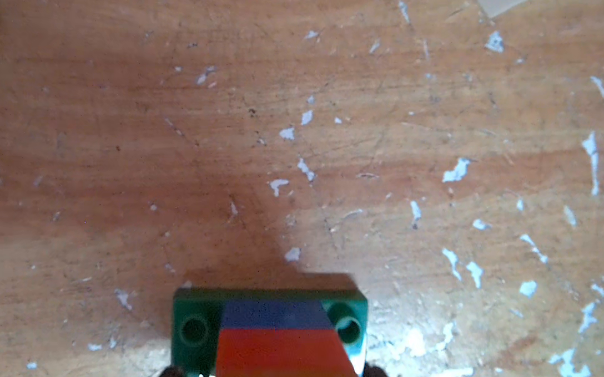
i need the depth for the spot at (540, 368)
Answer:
15.2 cm
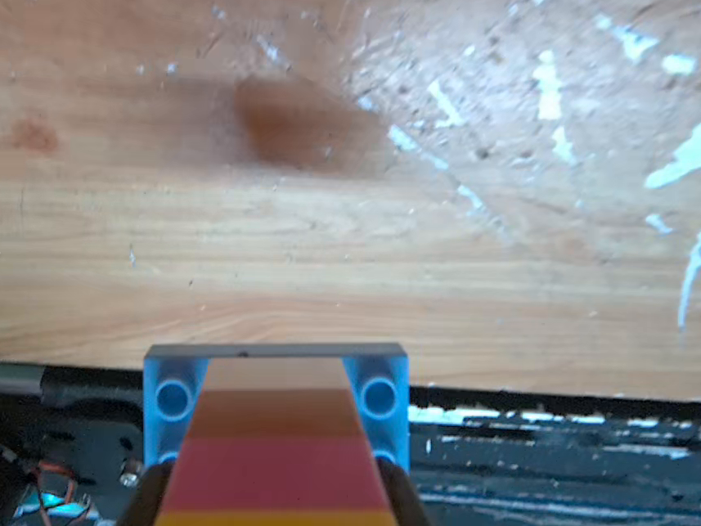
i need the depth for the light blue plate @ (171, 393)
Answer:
12.3 cm
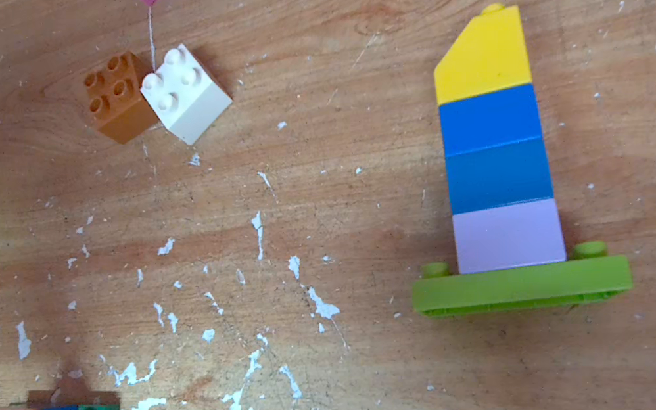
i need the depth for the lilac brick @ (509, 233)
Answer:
14.1 cm
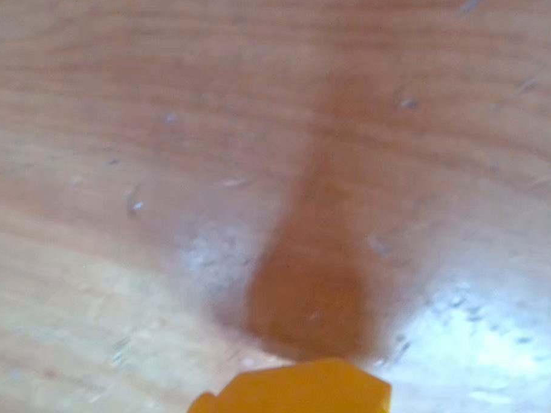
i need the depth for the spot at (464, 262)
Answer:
9.3 cm
